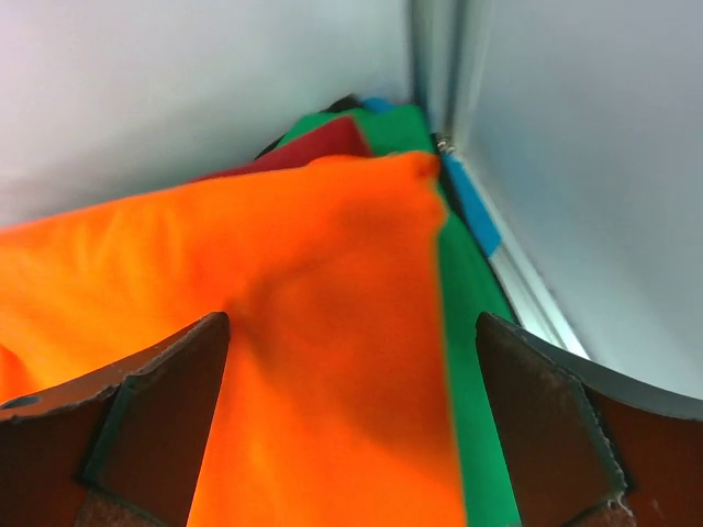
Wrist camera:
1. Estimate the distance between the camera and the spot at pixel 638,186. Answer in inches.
~6.3 inches
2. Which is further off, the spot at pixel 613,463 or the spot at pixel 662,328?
the spot at pixel 662,328
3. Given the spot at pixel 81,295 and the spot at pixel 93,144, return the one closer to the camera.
the spot at pixel 81,295
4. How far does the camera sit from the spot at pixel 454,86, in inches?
~9.6 inches
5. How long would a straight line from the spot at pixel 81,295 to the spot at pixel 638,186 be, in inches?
~8.4 inches
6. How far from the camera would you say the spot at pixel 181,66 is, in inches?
~7.1 inches
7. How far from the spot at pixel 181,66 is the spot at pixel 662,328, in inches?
~9.5 inches
